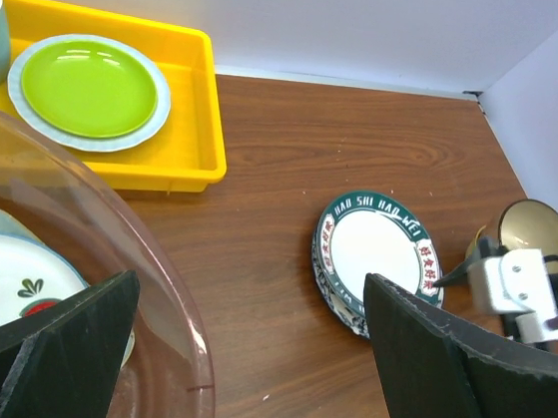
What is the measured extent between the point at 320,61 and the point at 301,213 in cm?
31.1

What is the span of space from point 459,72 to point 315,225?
22.04 inches

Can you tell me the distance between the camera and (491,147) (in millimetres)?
825

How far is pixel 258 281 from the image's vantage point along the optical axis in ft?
1.584

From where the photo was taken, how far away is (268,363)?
1.448 feet

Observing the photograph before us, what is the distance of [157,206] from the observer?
47.7cm

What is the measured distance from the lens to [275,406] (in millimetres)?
423

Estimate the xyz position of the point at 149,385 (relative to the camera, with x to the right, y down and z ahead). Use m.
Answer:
(-0.132, 0.180, 0.386)

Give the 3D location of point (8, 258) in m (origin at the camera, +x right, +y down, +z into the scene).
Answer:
(-0.253, 0.047, 0.354)

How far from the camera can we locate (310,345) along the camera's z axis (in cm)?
47.1

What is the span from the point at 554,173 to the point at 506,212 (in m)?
0.386

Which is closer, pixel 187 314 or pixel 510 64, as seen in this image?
pixel 187 314

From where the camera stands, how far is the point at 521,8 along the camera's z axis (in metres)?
0.713

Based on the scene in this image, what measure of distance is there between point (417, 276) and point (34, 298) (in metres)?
0.473

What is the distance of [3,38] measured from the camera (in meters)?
0.424

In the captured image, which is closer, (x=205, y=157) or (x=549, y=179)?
(x=205, y=157)

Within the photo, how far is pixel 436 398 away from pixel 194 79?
22.35 inches

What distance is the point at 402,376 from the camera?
0.108 m

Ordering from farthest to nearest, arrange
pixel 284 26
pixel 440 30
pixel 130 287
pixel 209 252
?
1. pixel 440 30
2. pixel 284 26
3. pixel 209 252
4. pixel 130 287

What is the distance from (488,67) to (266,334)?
2.492 feet

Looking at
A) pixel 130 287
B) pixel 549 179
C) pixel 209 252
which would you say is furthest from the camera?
pixel 549 179

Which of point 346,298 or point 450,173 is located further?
point 450,173

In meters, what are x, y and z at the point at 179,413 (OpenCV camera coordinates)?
(-0.071, 0.145, 0.270)
